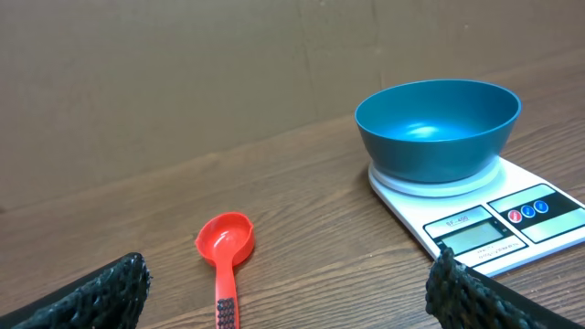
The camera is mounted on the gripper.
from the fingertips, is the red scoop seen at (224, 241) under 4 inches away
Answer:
No.
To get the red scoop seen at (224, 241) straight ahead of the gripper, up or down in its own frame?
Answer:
Down.
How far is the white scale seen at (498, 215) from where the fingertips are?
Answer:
10.8 inches.
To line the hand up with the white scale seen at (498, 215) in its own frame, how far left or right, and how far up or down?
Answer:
Right: 7.8 inches and down: 3.8 inches.
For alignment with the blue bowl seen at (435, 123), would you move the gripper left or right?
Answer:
Right.
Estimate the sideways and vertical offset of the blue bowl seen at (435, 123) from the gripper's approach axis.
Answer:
Right: 7.5 inches and down: 2.1 inches.
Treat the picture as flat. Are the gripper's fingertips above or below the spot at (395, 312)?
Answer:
Above.
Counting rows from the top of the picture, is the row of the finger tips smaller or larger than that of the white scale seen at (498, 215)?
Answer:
Larger.
